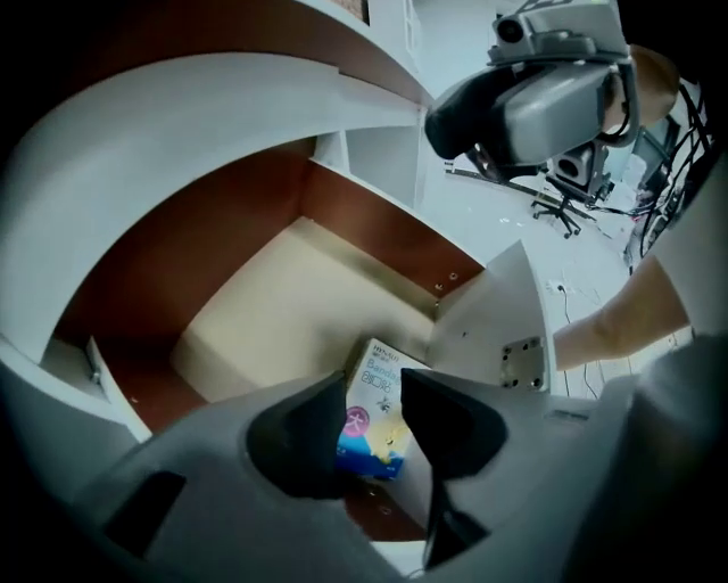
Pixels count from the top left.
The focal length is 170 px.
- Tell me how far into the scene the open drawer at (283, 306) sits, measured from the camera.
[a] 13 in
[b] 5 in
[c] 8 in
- [c] 8 in
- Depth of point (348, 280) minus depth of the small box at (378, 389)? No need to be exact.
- 3 in
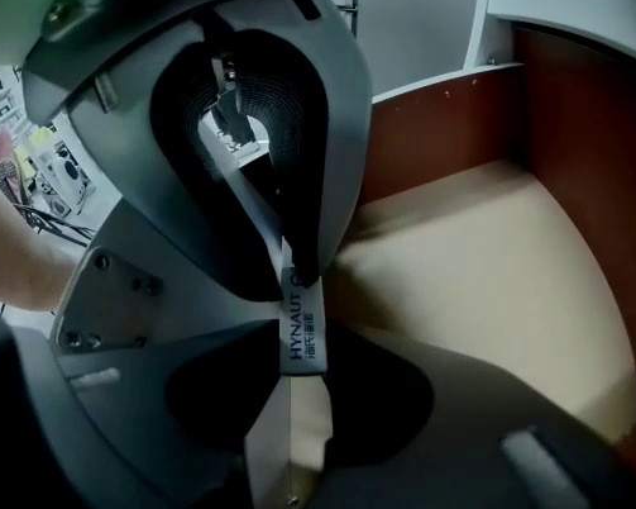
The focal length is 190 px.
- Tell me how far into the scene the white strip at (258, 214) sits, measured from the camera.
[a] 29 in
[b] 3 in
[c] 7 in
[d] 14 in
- [c] 7 in
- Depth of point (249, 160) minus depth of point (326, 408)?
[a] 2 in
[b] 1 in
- [b] 1 in
